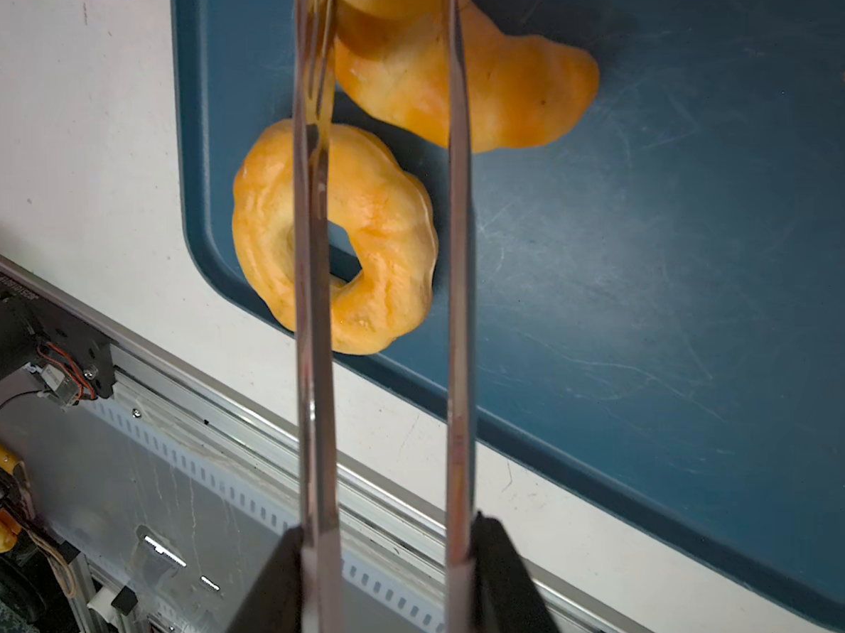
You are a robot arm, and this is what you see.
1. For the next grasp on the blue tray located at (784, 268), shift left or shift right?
right
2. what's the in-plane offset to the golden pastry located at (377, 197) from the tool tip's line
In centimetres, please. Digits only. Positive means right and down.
[-0.5, -3.1]
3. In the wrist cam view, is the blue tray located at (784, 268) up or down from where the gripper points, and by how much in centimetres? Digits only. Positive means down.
-1.8
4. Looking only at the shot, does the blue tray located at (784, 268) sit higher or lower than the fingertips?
higher
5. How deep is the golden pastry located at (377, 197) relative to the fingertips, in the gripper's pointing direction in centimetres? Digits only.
12.0
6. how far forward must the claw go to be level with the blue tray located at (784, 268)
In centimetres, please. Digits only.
8.5
